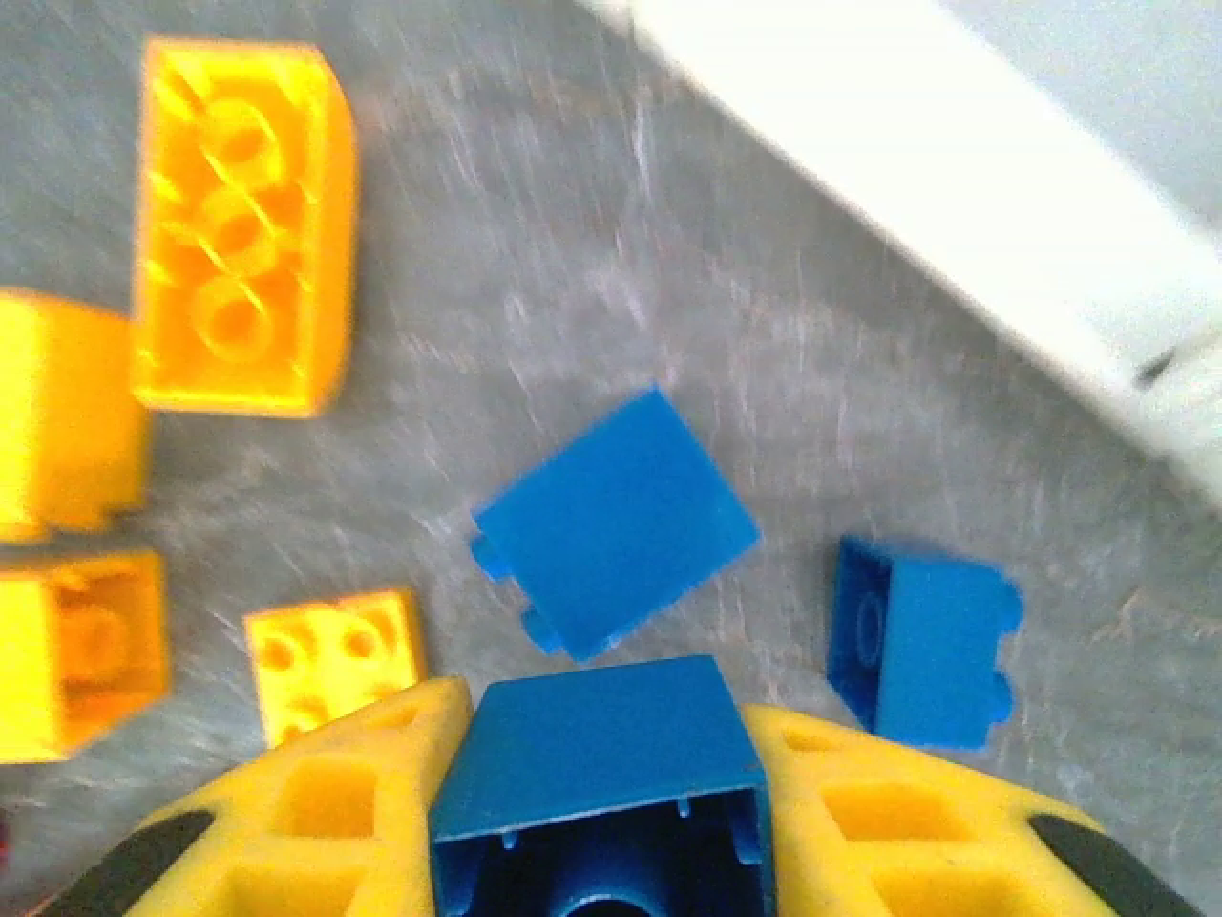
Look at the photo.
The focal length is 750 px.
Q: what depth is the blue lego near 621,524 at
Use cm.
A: It's about 12.5 cm away.
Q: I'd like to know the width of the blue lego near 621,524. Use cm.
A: The blue lego near 621,524: about 3.8 cm.
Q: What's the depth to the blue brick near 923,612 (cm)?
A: The blue brick near 923,612 sits about 12.5 cm away.
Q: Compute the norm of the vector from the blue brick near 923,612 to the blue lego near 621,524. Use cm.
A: 5.3 cm or so.
